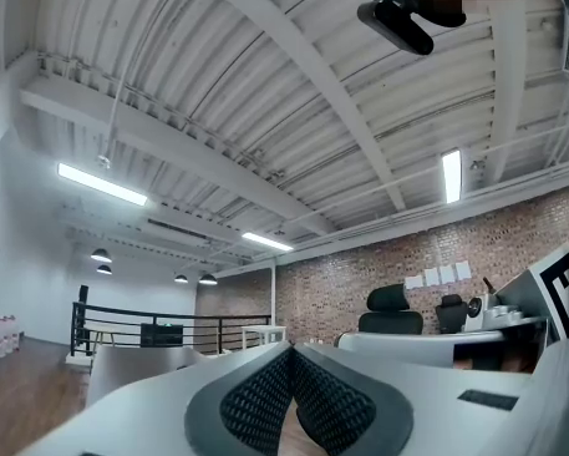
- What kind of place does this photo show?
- It shows an office-like room with desks and chairs.
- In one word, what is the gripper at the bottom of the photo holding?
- Nothing
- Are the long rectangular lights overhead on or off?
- On
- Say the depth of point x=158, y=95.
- approximately 1.51 meters
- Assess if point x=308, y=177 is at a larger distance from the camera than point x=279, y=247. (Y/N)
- N
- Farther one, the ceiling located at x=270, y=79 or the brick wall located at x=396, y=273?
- the brick wall
